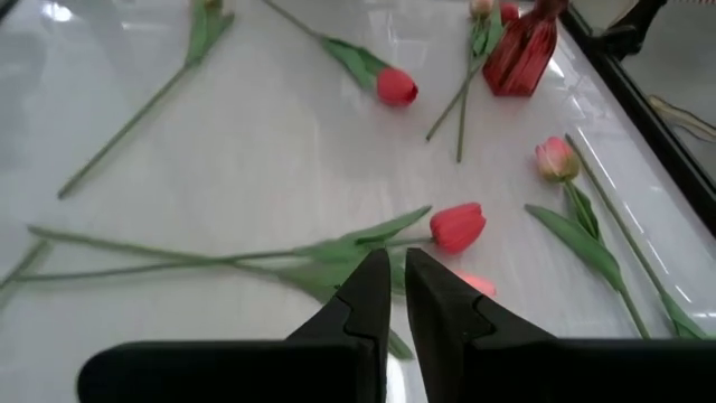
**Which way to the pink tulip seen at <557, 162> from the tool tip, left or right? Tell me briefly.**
Looks like right.

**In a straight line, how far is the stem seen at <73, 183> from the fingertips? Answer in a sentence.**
That's about 31.6 cm.

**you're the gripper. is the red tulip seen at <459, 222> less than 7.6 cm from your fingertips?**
No

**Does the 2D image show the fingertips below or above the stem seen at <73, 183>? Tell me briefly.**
The fingertips appear below the stem seen at <73, 183> in the 2D image.

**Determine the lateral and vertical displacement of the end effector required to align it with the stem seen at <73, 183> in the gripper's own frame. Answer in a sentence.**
The in-plane displacement from the gripper axis to the stem seen at <73, 183> amounts to 25.2 cm to the left and 3.3 cm down.

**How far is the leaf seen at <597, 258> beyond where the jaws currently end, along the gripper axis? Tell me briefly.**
17.6 cm.

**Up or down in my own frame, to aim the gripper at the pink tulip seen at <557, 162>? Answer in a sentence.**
Shift down.

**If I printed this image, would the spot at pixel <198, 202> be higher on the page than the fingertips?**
Yes.

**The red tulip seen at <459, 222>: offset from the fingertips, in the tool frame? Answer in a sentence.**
Go 6.3 cm to the right, 5.8 cm down and 16.5 cm forward.

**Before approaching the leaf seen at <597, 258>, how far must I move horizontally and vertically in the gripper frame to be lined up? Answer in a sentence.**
Aligning the claw with the leaf seen at <597, 258> in the gripper's frame takes 18.9 cm to the right and 9.6 cm down.

